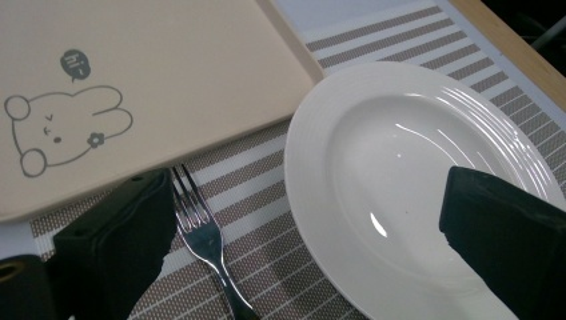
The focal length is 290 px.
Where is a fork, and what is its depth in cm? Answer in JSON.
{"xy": [203, 234], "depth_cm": 18.9}
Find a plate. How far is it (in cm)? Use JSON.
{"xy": [413, 180], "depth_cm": 23.3}
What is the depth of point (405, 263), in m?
0.201
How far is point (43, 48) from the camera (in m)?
0.227
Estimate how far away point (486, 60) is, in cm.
33.8
